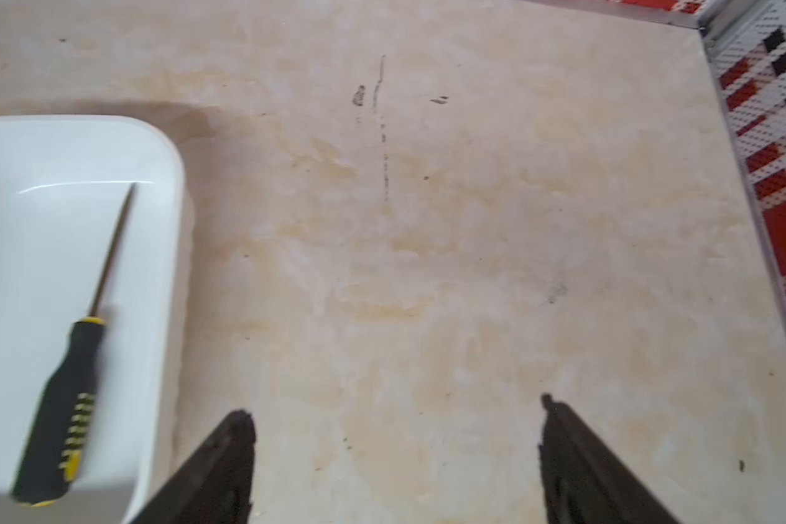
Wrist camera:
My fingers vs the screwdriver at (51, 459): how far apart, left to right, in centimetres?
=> 18.8 cm to the left
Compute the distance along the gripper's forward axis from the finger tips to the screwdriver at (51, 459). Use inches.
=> around 3.5 in
